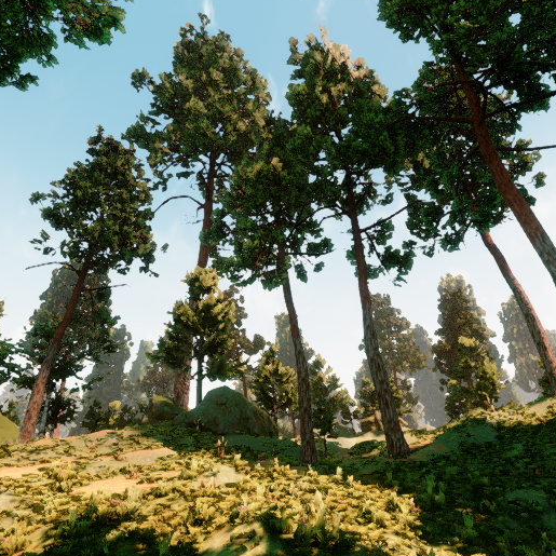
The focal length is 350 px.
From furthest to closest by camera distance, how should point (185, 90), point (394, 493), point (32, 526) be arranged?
point (185, 90), point (394, 493), point (32, 526)

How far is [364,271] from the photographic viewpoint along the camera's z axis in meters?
20.6

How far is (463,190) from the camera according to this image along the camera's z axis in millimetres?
26684

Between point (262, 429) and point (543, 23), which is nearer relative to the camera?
point (543, 23)

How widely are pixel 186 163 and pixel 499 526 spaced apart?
49652mm

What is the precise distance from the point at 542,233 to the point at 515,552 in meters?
10.3

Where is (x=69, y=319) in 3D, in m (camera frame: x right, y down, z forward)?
(-16.88, 3.25, 28.82)

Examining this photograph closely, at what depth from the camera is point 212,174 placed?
152ft

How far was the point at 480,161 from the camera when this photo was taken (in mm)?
27191

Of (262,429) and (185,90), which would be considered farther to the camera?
(185,90)

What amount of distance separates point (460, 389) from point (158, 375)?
2244 inches

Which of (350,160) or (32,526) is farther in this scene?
(350,160)

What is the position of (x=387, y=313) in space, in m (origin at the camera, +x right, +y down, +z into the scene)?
(23.85, 7.56, 74.59)

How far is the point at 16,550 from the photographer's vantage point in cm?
676

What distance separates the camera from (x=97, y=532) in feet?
23.0

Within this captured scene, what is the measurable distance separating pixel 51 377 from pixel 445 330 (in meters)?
55.7

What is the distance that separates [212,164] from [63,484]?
42813 mm

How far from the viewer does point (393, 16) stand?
1599 cm

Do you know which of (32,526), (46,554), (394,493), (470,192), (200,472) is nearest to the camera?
(46,554)

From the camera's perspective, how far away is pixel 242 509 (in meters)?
7.10

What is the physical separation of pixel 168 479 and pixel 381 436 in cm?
3586

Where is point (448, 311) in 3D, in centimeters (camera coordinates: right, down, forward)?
(2817, 537, 5608)

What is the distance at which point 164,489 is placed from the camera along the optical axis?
28.8 ft
